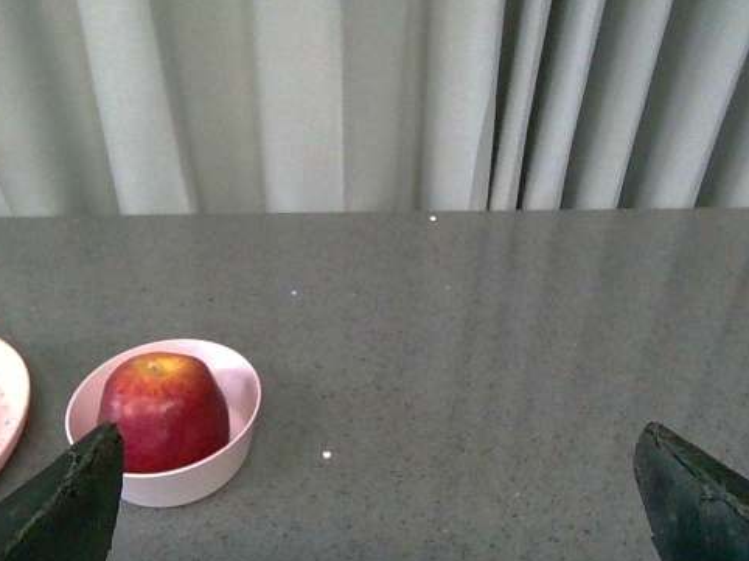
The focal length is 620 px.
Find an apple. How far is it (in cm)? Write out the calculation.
Pixel: (167, 406)
Opposite edges: (134, 356), (187, 463)
Apparent size = sqrt((187 - 134)^2 + (463 - 356)^2) = 119 px
Physical size: about 7.2 cm
Depth = focal length * physical size / apparent size = 620 * 7.2 / 119 = 37.5 cm
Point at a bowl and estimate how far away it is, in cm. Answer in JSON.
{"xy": [181, 487], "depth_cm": 35.3}
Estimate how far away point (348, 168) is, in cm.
70.8
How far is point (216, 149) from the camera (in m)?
0.725
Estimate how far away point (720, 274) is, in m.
0.608
